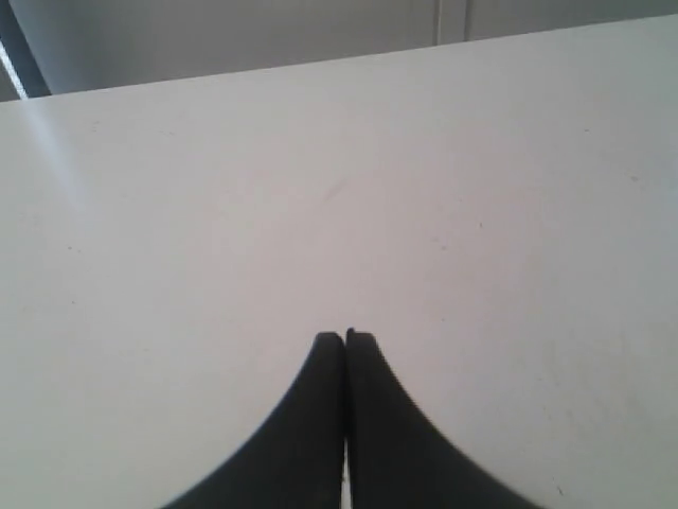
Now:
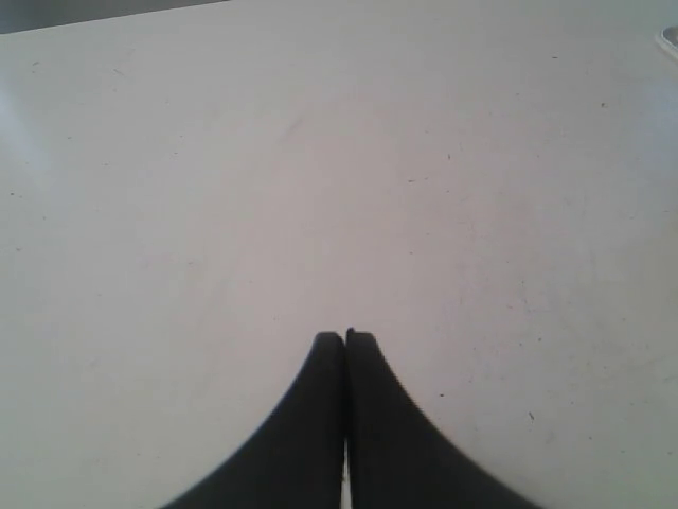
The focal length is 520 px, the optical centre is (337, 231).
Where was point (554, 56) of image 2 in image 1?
[583, 125]
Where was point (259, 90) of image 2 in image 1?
[297, 152]
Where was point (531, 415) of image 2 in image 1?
[562, 494]
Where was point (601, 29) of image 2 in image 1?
[629, 99]
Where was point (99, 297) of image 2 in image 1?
[146, 354]
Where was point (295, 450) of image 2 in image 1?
on the gripper
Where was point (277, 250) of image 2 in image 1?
[313, 313]
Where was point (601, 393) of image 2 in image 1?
[631, 475]
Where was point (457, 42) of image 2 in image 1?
[487, 109]
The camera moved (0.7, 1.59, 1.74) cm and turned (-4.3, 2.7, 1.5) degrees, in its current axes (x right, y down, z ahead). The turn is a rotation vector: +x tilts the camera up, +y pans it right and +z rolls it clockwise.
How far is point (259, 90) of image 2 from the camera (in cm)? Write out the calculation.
In image 1: (297, 152)
Lens distortion: small
With the camera's turn undone = (297, 152) rotated by (4.3, -2.7, -1.5) degrees = (269, 112)
Shift in y = 112 - 90 = 22 px
Pixels from centre = 112 - 231 = -119 px
Depth = (focal length · move down - pixels from centre · move ahead) / shift = (520 · 1.59 - (-119) · 1.74) / 22 = (826.8 - (-207.06)) / 22 = 1033.86 / 22 = 47.0 cm
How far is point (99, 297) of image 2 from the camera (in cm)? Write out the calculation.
In image 1: (146, 354)
Lens distortion: small
With the camera's turn undone = (146, 354) rotated by (4.3, -2.7, -1.5) degrees = (124, 321)
Shift in x = 124 - 99 = 25 px
Pixels from centre = 124 - 337 = -213 px
Depth = (focal length · move right - pixels from centre · move ahead) / shift = (520 · 0.7 - (-213) · 1.74) / 25 = (364 - (-370.62)) / 25 = 734.62 / 25 = 29.4 cm
